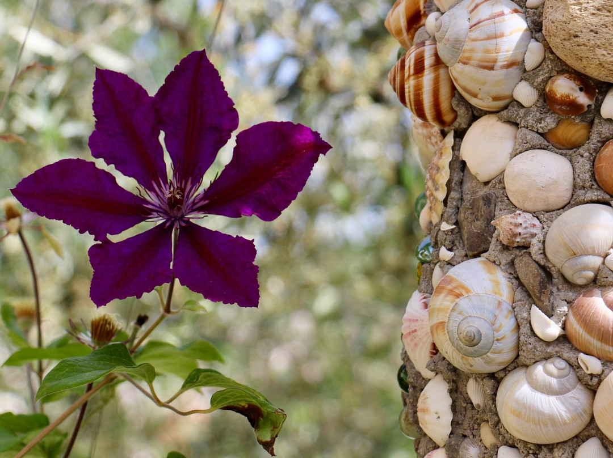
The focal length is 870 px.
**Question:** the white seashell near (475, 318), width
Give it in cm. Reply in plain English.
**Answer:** The white seashell near (475, 318) measures 3.1 centimeters across.

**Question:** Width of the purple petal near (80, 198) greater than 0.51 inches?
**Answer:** yep

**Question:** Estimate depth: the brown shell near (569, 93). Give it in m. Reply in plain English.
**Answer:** The camera sees the brown shell near (569, 93) at a depth of 0.317 meters.

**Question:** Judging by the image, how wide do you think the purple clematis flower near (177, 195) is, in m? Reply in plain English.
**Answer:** The purple clematis flower near (177, 195) is approximately 0.127 meters in width.

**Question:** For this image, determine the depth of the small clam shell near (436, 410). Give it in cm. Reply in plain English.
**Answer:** The small clam shell near (436, 410) has a depth from the camera of 34.3 centimeters.

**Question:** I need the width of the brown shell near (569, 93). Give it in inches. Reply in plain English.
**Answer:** For the brown shell near (569, 93), the width is 0.6 inches.

